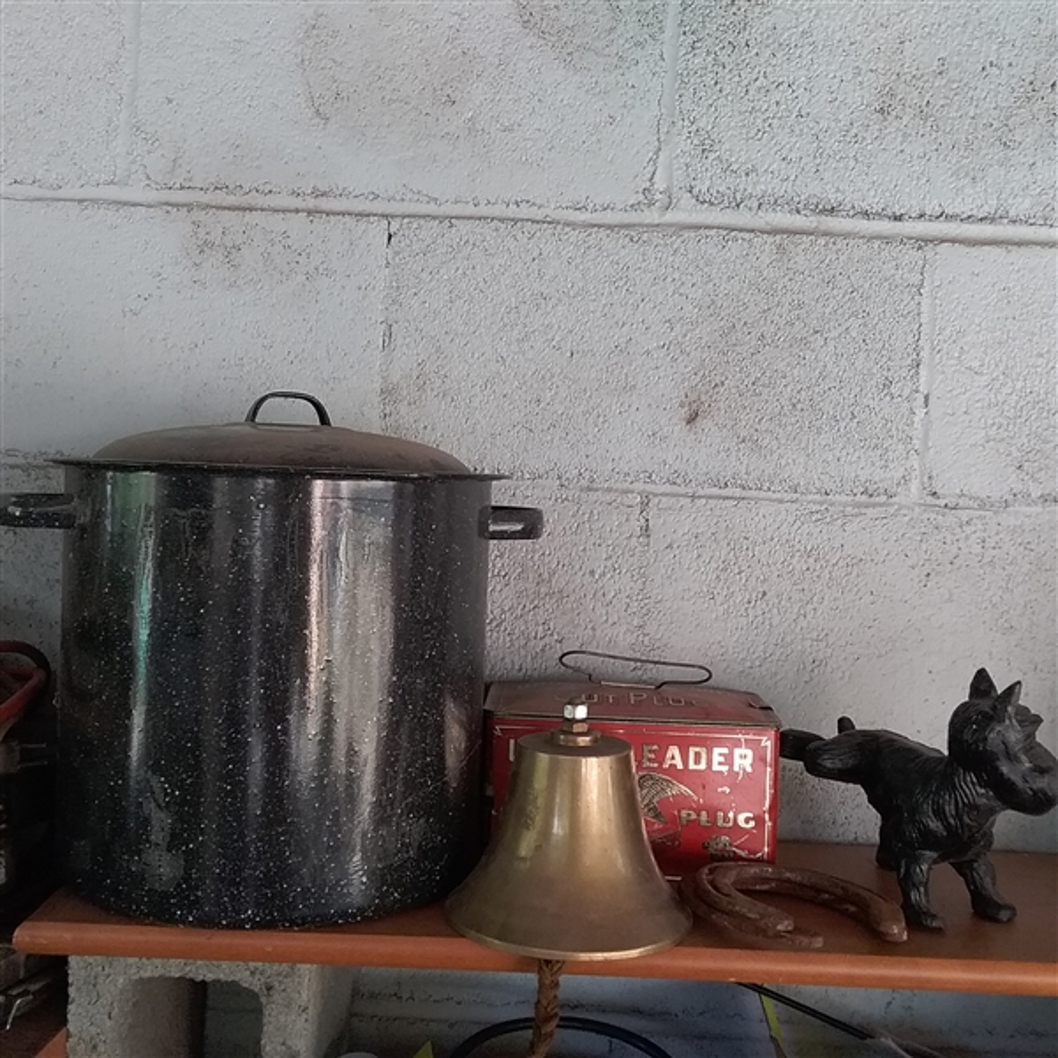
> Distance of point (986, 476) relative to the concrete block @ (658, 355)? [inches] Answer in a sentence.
The direct distance between the concrete block @ (658, 355) and point (986, 476) works out to 10.5 in.
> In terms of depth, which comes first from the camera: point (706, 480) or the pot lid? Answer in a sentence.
Depth-wise, of point (706, 480) and the pot lid, the nearer is the pot lid.
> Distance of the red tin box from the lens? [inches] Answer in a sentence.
The camera sees the red tin box at a depth of 39.0 in.
